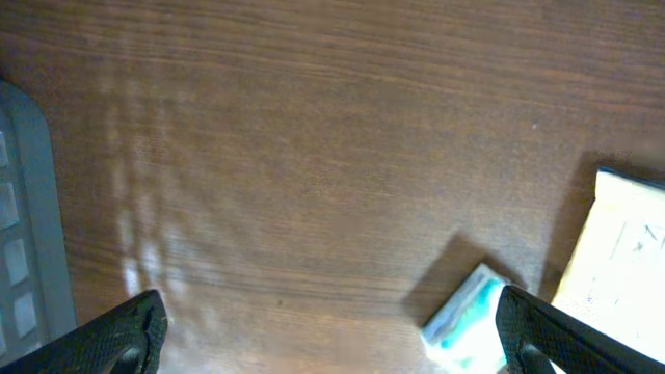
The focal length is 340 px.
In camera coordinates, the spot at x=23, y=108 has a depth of 23.1 centimeters.
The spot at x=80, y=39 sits 22.9 centimeters from the camera.
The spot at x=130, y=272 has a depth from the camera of 26.5 centimeters.
